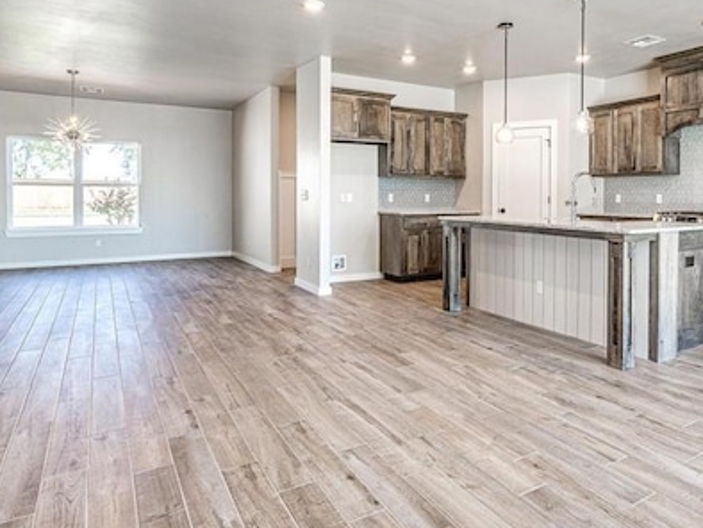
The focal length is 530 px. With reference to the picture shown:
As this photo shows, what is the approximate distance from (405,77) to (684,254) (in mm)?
4675

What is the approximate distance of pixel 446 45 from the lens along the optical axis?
5409 millimetres

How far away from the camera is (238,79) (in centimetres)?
750

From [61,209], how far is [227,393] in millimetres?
7526

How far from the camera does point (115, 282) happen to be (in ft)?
25.6

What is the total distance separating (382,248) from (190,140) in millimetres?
4692

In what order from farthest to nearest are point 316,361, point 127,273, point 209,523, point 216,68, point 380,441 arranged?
point 127,273, point 216,68, point 316,361, point 380,441, point 209,523

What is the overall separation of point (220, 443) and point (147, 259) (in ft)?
25.9

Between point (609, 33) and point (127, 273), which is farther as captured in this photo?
point (127, 273)

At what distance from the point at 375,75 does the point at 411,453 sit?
574 cm

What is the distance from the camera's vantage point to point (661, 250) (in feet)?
11.5

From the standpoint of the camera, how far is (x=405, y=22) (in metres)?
4.70

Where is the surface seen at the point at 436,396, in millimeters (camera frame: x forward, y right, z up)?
(3189, 523, -771)

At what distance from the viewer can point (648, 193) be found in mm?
6237

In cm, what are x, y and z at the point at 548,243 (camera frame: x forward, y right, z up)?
(428, 168, 18)

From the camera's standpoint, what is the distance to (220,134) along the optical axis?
10321mm

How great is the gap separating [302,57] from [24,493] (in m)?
5.10

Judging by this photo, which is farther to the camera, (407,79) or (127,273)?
(127,273)

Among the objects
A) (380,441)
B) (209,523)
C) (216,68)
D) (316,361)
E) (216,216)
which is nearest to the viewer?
(209,523)

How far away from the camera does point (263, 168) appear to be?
856cm

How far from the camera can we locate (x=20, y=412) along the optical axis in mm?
3358

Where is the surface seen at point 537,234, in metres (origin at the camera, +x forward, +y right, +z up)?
(4.34, 1.61, 0.26)

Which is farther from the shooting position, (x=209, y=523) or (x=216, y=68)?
(x=216, y=68)
